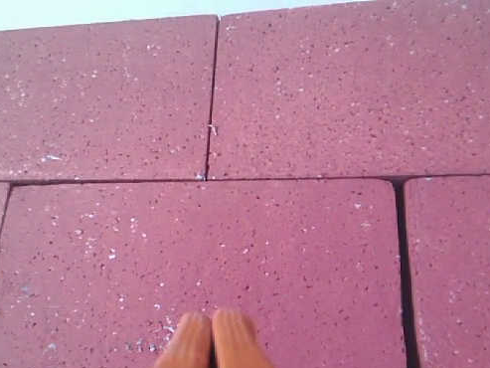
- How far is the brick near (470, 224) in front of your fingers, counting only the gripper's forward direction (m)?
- approximately 0.133 m
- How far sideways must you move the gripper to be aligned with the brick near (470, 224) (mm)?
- right by 133 mm
